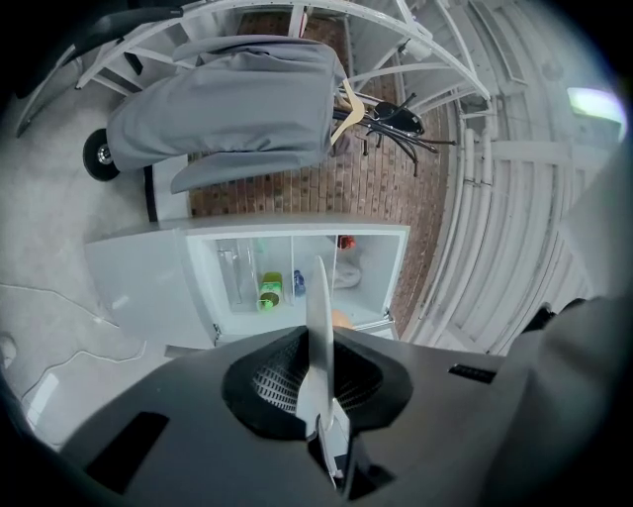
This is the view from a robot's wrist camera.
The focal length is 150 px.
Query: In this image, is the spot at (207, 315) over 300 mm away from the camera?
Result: Yes
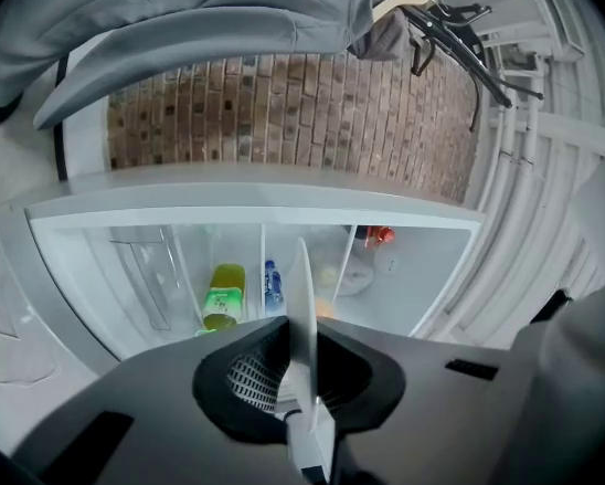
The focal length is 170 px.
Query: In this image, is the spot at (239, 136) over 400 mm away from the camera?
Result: Yes
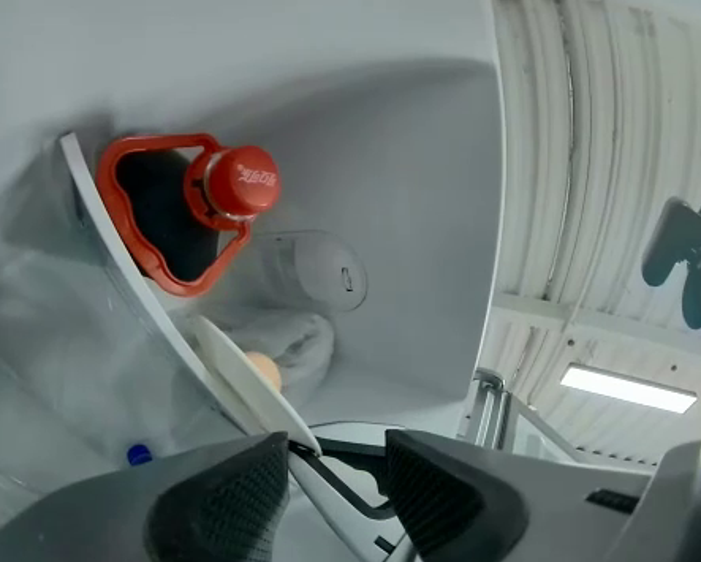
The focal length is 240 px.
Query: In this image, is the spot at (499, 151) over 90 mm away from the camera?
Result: Yes
